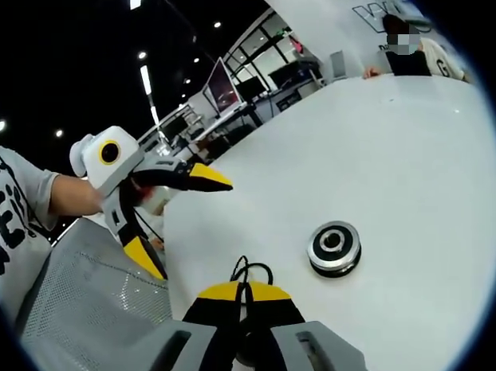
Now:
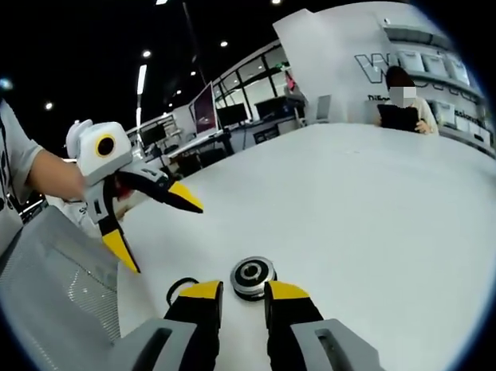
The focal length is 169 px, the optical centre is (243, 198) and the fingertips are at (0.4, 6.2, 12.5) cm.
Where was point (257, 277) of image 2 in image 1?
[341, 247]
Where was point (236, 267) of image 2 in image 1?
[312, 237]
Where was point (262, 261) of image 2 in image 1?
[343, 226]
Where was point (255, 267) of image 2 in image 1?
[337, 234]
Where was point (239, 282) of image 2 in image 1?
[319, 256]
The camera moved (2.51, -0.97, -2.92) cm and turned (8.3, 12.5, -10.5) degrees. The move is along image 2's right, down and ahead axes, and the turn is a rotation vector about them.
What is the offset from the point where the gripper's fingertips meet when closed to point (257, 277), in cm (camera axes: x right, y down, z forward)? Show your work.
In image 1: (341, 247)
Lens distortion: too large to triangulate
Depth ≈ 13.6 cm
Right of the camera ≈ 1.2 cm
Down from the camera ≈ 7.0 cm
Offset = (right, down, depth) - fingertips = (1.2, 7.0, 13.6) - (0.4, 6.2, 12.5) = (0.8, 0.8, 1.1) cm
Would the fingertips close on that exact spot? maybe
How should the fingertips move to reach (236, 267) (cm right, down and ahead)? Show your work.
In image 1: (312, 237)
Lens distortion: too large to triangulate
Depth ≈ 15.6 cm
Right of the camera ≈ -0.7 cm
Down from the camera ≈ 6.8 cm
Offset = (right, down, depth) - fingertips = (-0.7, 6.8, 15.6) - (0.4, 6.2, 12.5) = (-1.1, 0.6, 3.1) cm
Would the fingertips close on that exact spot? no
